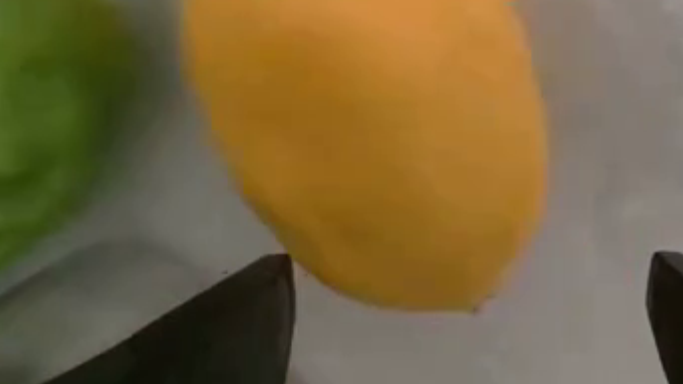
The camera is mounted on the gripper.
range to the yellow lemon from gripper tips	4.4 cm
